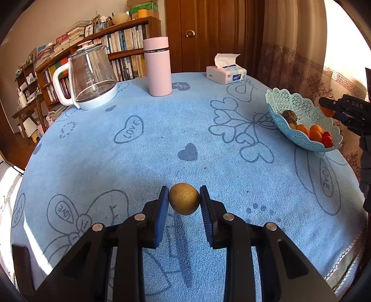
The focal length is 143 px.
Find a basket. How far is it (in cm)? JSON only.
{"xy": [299, 105], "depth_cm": 28.1}
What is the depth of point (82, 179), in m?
0.179
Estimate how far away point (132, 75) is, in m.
1.033
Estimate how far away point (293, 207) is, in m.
0.141
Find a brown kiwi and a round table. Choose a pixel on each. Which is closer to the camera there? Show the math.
Brown kiwi: at (183, 201), depth ≈ 11.0 cm
Round table: at (162, 139), depth ≈ 23.9 cm
Comparison: 11.0 < 23.9
Answer: brown kiwi
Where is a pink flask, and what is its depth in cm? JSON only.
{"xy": [157, 66], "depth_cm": 30.3}
